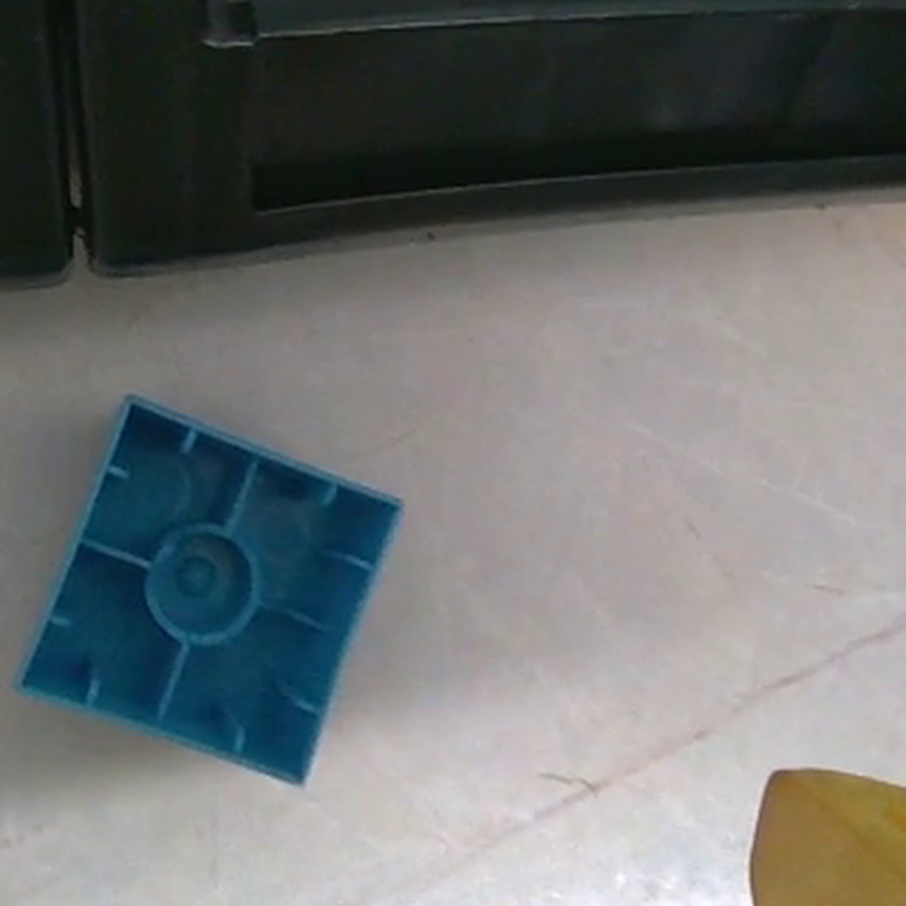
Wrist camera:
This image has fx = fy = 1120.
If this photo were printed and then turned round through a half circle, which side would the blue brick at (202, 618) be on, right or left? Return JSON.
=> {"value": "right"}
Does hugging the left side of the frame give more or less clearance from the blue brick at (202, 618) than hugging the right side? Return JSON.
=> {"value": "less"}
